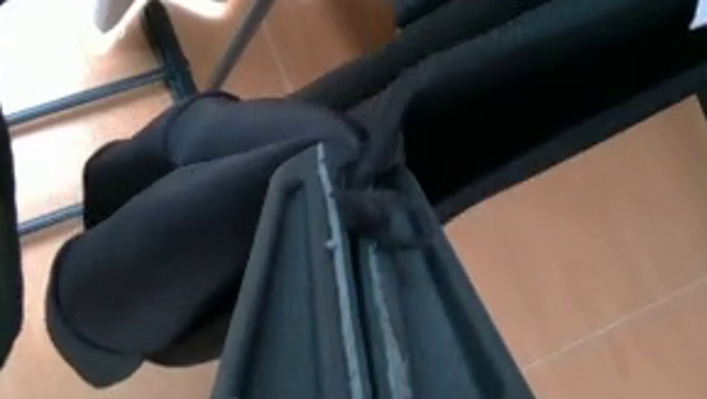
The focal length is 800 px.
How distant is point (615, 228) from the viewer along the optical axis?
152.7 centimetres

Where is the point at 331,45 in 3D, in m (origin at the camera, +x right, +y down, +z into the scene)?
(-0.044, -0.269, 1.405)

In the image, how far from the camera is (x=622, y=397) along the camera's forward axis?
1.444 m

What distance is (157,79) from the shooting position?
1259mm

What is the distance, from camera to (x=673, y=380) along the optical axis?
1491mm

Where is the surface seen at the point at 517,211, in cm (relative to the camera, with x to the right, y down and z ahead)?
(28.4, 2.1, 145.7)

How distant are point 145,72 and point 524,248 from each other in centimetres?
71.7

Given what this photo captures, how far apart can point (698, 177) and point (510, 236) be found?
0.454m

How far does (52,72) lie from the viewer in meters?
1.211

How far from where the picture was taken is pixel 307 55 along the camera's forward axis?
1.382m

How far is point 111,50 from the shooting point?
125.4cm

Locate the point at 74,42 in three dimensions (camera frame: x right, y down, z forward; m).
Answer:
(-0.443, -0.248, 1.235)

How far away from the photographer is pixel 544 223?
1.472 m

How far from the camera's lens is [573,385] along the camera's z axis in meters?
1.412
